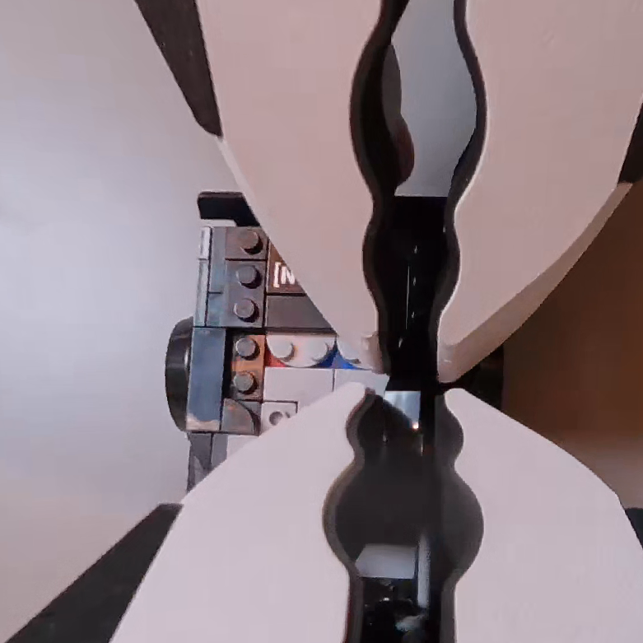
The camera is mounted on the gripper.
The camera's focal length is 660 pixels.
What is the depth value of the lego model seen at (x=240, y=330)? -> Around 15.9 centimeters.
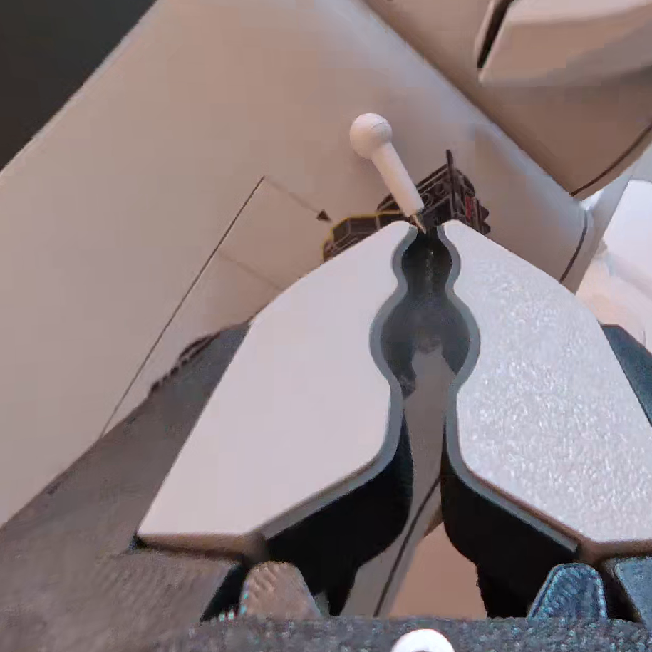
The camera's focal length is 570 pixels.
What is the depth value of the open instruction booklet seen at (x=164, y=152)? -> Around 13.1 centimeters.
